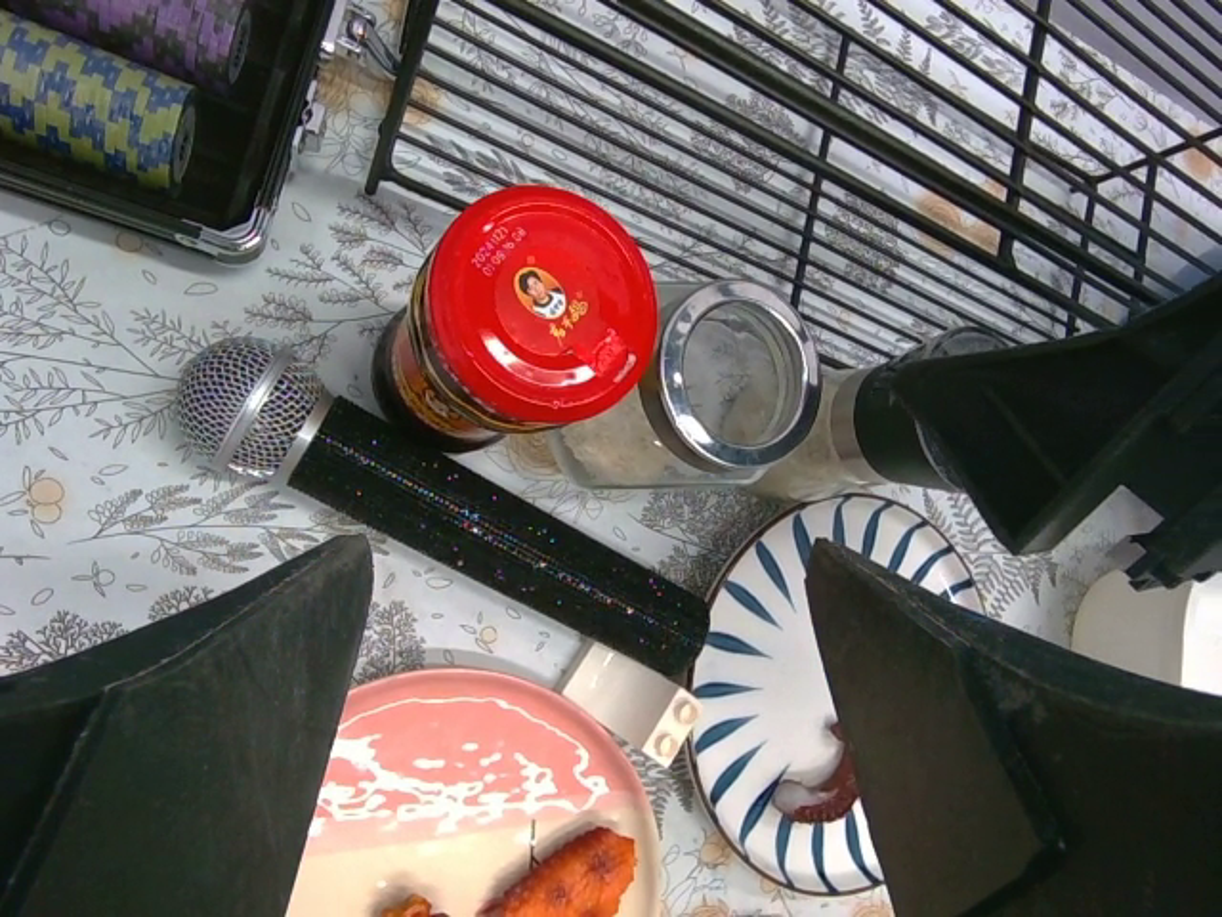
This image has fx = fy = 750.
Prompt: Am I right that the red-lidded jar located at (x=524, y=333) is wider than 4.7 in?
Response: no

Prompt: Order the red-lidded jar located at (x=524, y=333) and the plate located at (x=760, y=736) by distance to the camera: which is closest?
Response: The closer one is the red-lidded jar.

